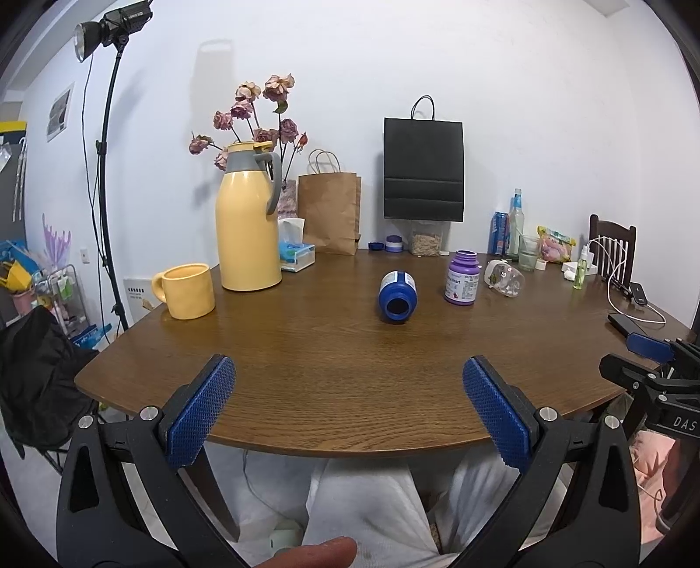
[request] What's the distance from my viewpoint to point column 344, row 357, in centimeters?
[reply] 33.5
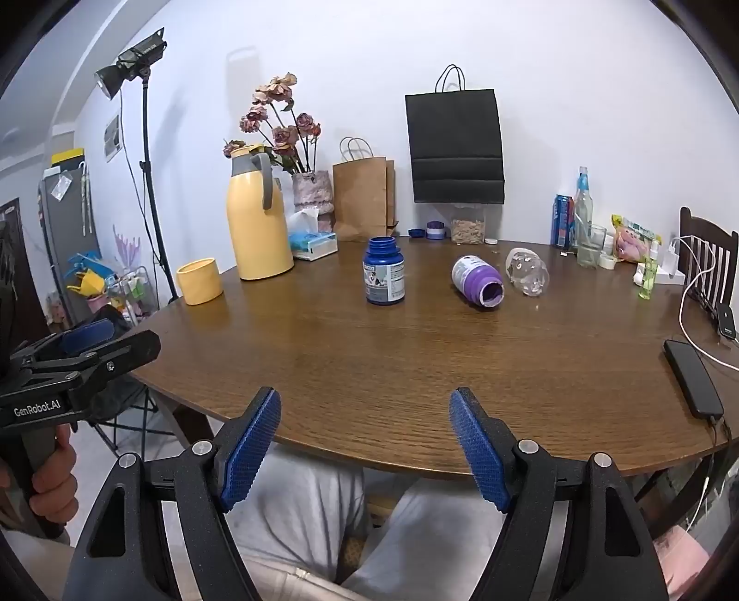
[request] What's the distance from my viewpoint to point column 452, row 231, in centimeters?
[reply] 76.0
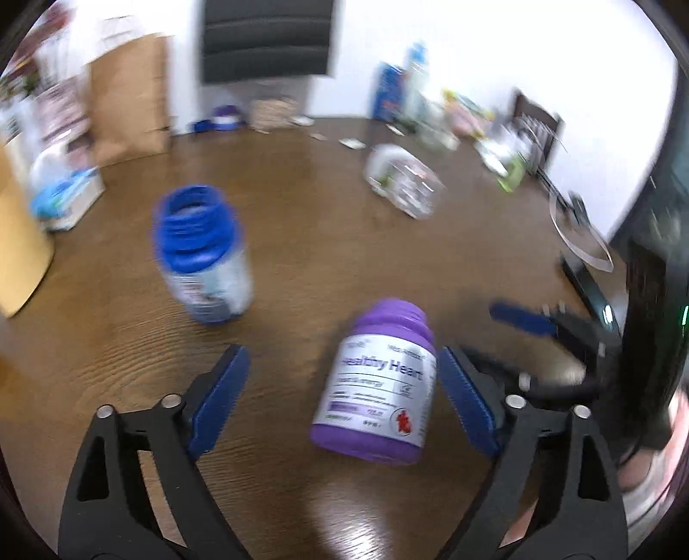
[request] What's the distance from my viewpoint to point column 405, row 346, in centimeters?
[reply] 14.0
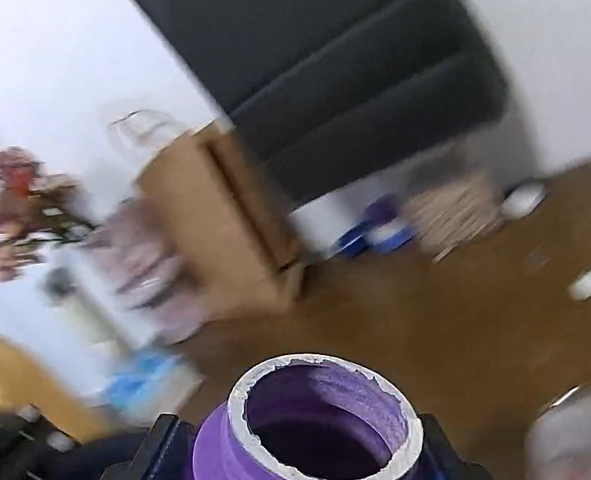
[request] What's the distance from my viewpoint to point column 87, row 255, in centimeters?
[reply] 67.1
